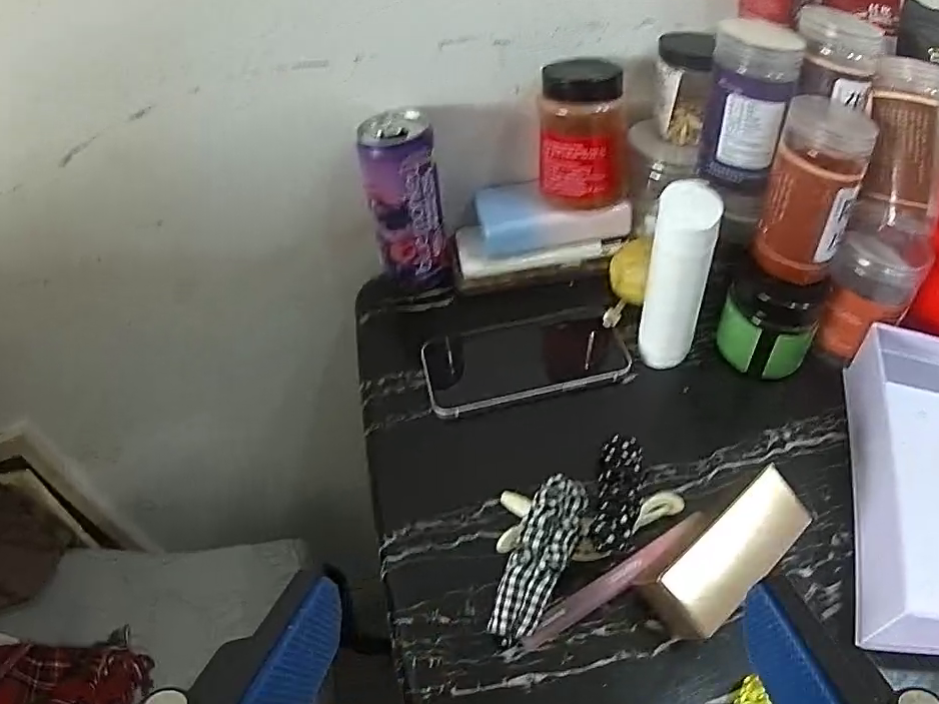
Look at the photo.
Query: Judging from the image, how far is the white tube at [691, 211] from the phone at [480, 370]? Use a full sentence.
Result: Measured point to point, the white tube at [691, 211] and the phone at [480, 370] are 187 millimetres apart.
Query: Estimate how far from the lens the box at [936, 577] is. Use a full sentence.
Result: The camera is separated from the box at [936, 577] by 337 millimetres.
Query: How big is the phone along its longest side? Use a full sentence.
Result: The physical length of the phone comes to roughly 146 millimetres.
Query: Checking: how far is the phone from my camera right now? Use a full sentence.
Result: The camera's distance to the phone comes out to 444 millimetres.
